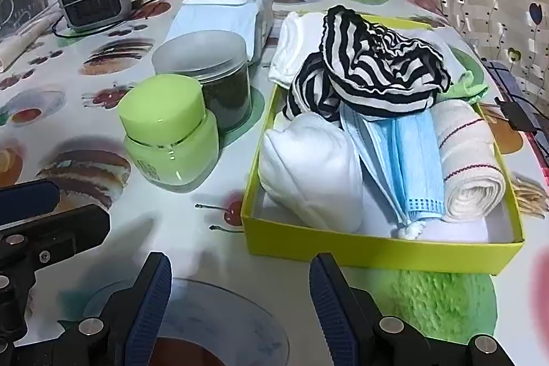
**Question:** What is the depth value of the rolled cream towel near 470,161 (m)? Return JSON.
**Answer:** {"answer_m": 0.146}

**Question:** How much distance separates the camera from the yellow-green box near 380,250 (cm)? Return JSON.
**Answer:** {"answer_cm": 14.9}

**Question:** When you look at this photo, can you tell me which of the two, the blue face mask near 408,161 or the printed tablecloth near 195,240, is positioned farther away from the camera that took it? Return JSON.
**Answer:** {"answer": "printed tablecloth"}

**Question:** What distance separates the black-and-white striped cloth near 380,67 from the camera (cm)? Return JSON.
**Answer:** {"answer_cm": 17.0}

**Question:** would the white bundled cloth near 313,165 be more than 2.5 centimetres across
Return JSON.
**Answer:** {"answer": true}

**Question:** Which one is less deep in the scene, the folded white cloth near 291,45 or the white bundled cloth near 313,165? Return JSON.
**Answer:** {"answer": "white bundled cloth"}

